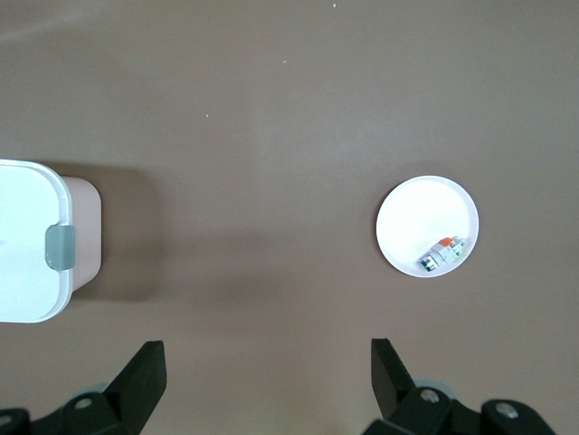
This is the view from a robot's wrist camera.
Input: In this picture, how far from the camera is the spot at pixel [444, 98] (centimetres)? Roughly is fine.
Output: 62 centimetres
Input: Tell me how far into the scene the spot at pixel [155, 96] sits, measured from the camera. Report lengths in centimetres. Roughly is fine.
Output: 62 centimetres
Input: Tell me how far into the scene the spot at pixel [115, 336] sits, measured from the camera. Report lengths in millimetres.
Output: 675 millimetres
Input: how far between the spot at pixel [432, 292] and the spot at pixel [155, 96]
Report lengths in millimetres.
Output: 626 millimetres
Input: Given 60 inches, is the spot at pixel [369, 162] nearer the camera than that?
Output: yes
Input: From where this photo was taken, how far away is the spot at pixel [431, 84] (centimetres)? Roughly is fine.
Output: 62 centimetres
